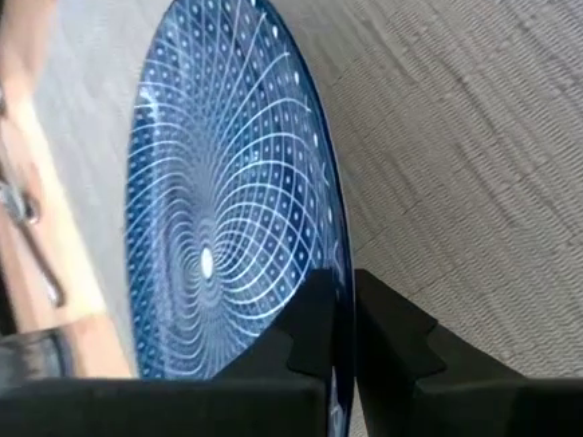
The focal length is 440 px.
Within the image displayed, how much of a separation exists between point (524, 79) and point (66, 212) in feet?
1.199

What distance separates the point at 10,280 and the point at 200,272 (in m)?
0.455

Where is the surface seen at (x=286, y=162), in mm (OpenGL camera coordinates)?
(-2, 18, -139)

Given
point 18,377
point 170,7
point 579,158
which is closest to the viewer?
point 579,158

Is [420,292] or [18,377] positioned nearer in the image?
[420,292]

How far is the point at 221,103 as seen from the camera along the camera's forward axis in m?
0.171

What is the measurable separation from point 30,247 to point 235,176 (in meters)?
0.379

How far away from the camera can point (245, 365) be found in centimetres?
6.1

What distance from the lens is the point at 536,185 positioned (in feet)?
0.387

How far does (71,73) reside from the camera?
33.4 cm

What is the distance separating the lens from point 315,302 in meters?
0.083

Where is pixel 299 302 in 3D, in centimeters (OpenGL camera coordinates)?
(0.2, -1.6, -8.3)

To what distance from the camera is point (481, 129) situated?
0.415 ft

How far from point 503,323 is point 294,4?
5.50 inches

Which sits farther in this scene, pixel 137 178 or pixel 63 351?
pixel 63 351

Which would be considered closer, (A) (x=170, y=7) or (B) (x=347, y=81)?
(B) (x=347, y=81)

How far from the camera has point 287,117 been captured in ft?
0.440

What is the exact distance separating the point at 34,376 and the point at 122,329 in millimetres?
138

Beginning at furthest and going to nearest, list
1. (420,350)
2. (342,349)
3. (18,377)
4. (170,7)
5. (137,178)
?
(18,377)
(137,178)
(170,7)
(342,349)
(420,350)

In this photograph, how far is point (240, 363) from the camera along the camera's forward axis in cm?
6.1

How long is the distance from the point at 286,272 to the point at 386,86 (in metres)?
0.072

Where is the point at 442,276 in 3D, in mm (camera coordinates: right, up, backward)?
(50, -19, -141)

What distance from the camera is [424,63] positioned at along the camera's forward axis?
0.137 m
